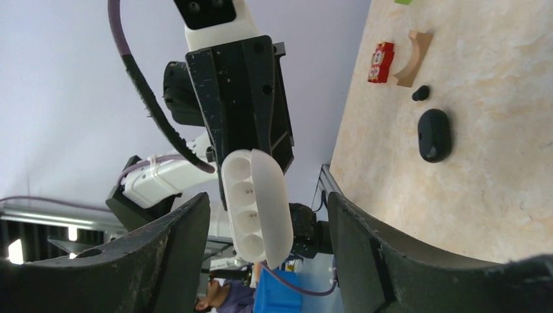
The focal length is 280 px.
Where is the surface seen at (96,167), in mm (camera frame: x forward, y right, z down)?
(805, -519, 27)

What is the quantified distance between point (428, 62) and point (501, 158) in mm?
192

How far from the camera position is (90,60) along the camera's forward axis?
0.707m

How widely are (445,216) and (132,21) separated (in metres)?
0.766

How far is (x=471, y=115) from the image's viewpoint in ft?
0.983

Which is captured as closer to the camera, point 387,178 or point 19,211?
point 387,178

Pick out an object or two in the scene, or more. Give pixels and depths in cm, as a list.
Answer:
- black case (435,135): 32.2 cm
- black bud (420,92): 37.9 cm

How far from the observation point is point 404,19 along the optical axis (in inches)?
18.69

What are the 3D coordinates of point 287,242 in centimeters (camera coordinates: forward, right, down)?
(14.9, 0.6, 4.5)

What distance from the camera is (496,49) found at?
0.279 metres

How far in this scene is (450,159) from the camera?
320 mm

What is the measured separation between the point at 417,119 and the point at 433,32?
121mm

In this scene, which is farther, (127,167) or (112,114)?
(112,114)

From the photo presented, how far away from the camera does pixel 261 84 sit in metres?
0.206

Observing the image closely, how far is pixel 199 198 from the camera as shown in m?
0.127

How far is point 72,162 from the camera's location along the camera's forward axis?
79.6 cm

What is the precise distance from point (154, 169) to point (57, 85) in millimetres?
547

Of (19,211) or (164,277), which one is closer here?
(164,277)
